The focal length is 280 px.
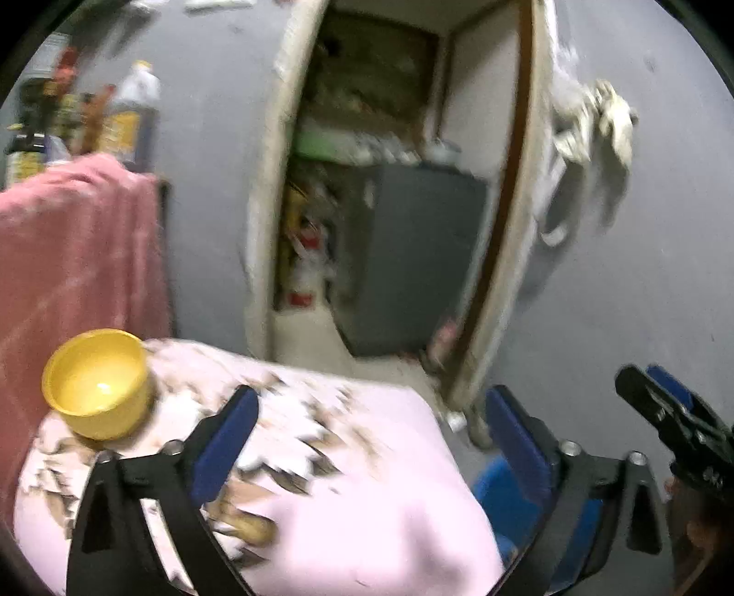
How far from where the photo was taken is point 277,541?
5.84 inches

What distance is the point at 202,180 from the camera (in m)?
0.501

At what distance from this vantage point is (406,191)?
976mm

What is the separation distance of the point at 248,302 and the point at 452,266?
2.756ft

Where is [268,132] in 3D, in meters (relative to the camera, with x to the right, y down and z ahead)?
(-0.210, -0.357, 0.504)

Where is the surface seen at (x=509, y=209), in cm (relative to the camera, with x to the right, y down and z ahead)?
(43.9, -27.7, 76.6)

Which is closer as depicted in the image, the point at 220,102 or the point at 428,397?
the point at 220,102

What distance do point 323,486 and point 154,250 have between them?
50.3 centimetres

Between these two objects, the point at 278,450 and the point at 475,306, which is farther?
the point at 475,306

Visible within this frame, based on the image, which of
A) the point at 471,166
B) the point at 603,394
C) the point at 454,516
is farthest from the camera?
the point at 471,166

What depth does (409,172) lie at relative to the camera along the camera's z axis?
94.8 cm

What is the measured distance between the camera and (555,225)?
70.7 centimetres

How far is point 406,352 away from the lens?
129.9 cm

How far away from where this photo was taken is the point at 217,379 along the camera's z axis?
273 mm

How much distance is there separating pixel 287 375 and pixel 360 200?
3.186 feet

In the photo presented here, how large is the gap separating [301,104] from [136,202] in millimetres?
1567

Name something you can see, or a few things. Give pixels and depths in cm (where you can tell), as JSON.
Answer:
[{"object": "yellow bowl", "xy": [99, 383]}, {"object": "brownish scrap", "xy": [248, 523], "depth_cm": 15.5}, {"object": "pink towel", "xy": [78, 257]}, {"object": "pink patterned cloth", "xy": [322, 482], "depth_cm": 20.6}]

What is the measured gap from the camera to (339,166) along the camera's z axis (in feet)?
5.315
